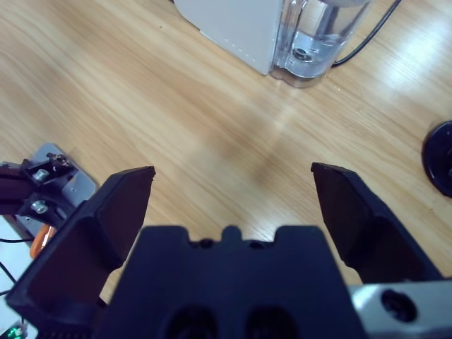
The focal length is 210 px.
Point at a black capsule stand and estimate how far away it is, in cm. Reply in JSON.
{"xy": [442, 156], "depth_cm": 26.5}
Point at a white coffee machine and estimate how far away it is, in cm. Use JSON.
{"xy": [239, 25], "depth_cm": 25.0}
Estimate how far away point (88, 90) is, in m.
0.317
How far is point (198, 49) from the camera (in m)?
0.316
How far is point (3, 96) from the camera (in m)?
0.326
